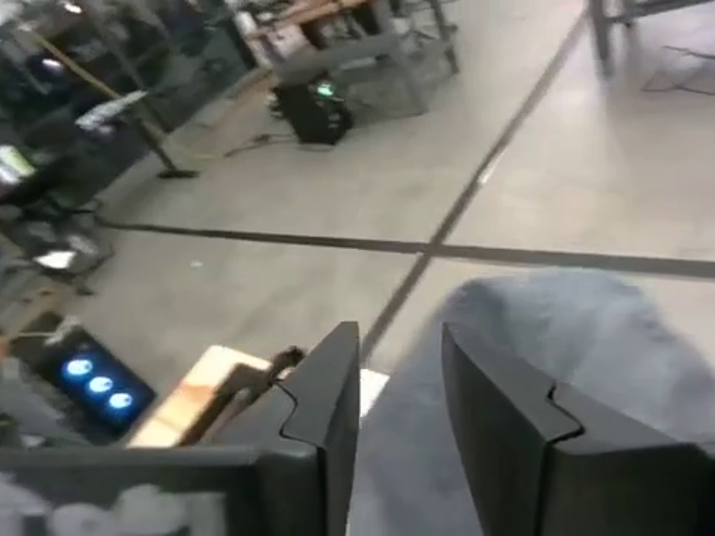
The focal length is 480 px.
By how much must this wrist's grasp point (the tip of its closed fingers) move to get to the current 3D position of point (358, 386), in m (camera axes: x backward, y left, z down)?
(0.021, 0.012, 0.004)

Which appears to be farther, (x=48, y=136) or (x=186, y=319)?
(x=48, y=136)

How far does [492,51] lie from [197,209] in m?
2.418

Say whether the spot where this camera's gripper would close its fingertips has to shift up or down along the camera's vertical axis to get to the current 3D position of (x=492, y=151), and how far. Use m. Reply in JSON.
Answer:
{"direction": "up", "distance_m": 0.612}

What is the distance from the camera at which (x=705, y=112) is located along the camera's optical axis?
2008 mm

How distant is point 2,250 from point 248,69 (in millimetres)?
2895

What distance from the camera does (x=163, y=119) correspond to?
4683 millimetres

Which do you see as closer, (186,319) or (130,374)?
(130,374)

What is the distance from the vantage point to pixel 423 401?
204 mm

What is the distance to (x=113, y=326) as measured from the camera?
278.2cm

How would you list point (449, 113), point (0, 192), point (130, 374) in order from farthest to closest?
1. point (0, 192)
2. point (449, 113)
3. point (130, 374)

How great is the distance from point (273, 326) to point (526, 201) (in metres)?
1.228

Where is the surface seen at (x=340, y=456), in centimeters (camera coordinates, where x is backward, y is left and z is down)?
(-7.0, 0.2, 2.7)

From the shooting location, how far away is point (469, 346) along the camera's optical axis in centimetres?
9.2

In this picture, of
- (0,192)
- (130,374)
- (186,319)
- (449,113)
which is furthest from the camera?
(0,192)

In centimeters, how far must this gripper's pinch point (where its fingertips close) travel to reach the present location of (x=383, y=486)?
11.5

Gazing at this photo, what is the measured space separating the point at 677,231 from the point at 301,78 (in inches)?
98.05

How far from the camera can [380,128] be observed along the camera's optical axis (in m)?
3.231

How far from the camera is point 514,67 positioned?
3053mm

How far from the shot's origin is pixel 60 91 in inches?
162.17

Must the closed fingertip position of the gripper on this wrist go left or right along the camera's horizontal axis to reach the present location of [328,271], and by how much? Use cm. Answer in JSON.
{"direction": "left", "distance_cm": 14.6}

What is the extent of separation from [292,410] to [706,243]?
186.3 cm

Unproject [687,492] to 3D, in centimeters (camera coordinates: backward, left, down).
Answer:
(-3.9, -2.7, 1.8)

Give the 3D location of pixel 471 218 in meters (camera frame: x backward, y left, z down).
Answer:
(-2.155, -0.511, -0.224)

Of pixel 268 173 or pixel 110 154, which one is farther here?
pixel 110 154

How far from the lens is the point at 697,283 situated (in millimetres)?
1481

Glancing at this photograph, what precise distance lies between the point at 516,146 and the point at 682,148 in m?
0.747
